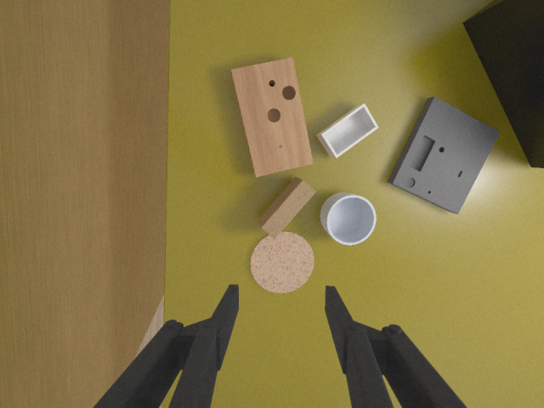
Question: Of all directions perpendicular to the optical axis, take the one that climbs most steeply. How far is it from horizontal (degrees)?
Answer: Approx. 13°.

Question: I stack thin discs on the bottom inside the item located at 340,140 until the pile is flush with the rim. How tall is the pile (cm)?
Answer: Approx. 2.3 centimetres.

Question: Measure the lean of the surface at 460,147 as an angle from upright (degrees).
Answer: Approx. 90°.

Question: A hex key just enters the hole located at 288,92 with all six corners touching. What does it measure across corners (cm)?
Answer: Approx. 1.8 centimetres.

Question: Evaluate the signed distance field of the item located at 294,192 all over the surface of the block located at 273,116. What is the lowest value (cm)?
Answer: Approx. 1.4 centimetres.

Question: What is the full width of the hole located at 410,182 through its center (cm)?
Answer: Approx. 1.5 centimetres.

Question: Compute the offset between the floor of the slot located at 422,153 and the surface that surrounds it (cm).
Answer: Approx. 0.8 centimetres.

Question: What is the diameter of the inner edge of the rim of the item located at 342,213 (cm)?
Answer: Approx. 6.6 centimetres.

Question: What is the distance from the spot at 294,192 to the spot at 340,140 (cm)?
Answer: Approx. 11.3 centimetres.

